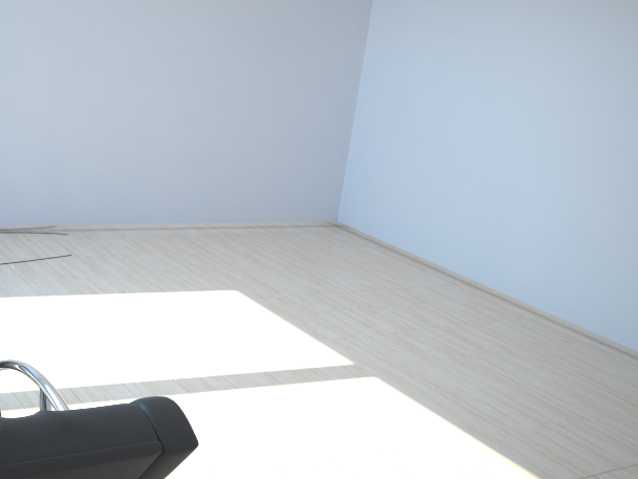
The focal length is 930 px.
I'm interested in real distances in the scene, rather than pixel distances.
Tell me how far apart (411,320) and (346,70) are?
8.80 ft

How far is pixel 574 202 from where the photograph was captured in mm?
6101

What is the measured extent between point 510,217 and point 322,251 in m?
1.46

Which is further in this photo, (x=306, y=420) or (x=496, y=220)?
(x=496, y=220)

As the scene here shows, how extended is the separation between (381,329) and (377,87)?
274cm

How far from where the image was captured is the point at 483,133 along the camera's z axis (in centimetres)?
671

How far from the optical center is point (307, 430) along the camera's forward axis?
4.04 m

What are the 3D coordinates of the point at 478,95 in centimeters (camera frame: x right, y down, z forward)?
(114, -103, 675)

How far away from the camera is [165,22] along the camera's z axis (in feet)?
21.7

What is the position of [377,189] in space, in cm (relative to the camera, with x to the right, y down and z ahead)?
(48, -41, 764)

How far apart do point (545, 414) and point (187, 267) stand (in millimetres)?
2591

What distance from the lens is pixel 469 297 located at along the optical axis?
652 cm

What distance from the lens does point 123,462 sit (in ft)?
5.67

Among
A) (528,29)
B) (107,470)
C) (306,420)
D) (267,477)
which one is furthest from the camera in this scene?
(528,29)

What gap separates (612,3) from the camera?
585cm

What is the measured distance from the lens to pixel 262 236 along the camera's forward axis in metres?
7.31

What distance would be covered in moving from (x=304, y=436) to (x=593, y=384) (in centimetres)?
199

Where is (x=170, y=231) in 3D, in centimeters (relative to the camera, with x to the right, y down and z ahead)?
(-113, -6, 703)

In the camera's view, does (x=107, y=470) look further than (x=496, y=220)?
No

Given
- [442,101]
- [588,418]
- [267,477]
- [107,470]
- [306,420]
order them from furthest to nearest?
1. [442,101]
2. [588,418]
3. [306,420]
4. [267,477]
5. [107,470]

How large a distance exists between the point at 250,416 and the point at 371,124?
4.07 metres

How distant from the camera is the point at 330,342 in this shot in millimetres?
5179

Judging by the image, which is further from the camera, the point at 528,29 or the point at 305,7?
the point at 305,7
